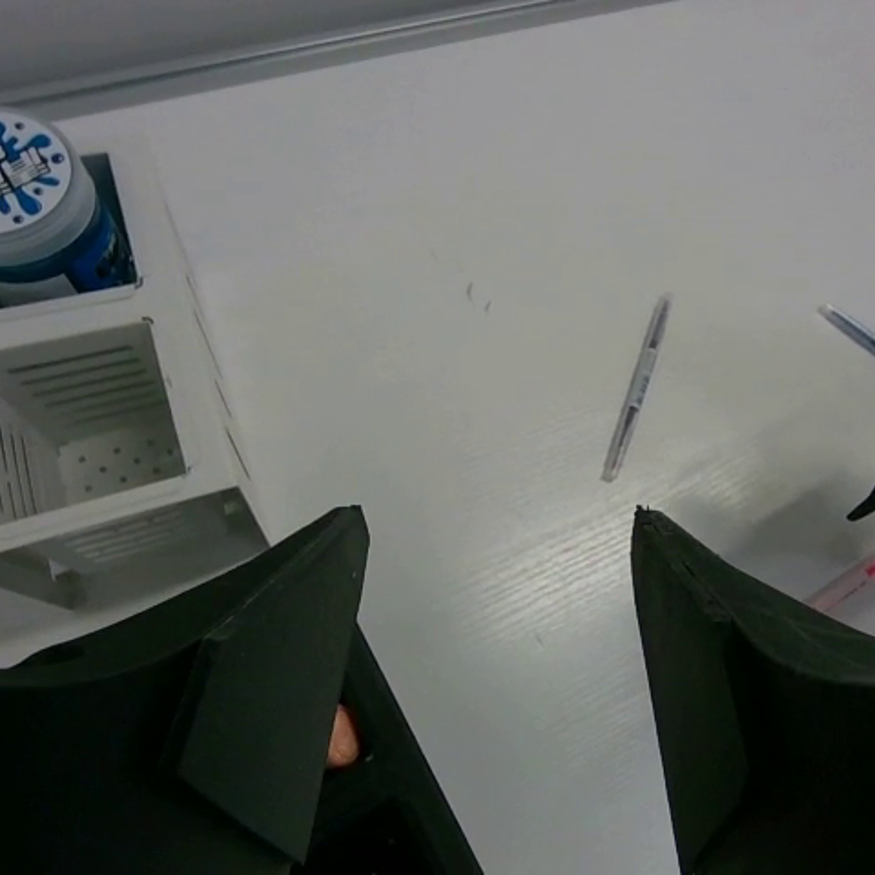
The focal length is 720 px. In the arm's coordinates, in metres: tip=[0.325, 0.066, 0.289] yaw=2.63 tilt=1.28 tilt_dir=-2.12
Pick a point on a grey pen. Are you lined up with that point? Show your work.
Grey pen: at (637, 389)
Going straight down, the gripper lands at: (442, 664)
Error right in the image ≈ 0.126 m
Error up in the image ≈ 0.182 m
Image right, in the arm's axes = (cos(yaw), sin(yaw)) = (cos(2.63), sin(2.63)) = (-0.872, 0.490)
Image up, in the arm's axes = (-sin(yaw), cos(yaw)) = (-0.490, -0.872)
Move = error right * image right + error up * image up = 0.126 * (-0.872, 0.490) + 0.182 * (-0.490, -0.872) = (-0.199, -0.097) m
New position = tip + move = (0.325, 0.066) + (-0.199, -0.097) = (0.126, -0.031) m
Length of the move = sqrt((-0.199)^2 + (-0.097)^2) = 0.221 m
Lined up (within 0.02 m)? 0.221 >= 0.02, so no
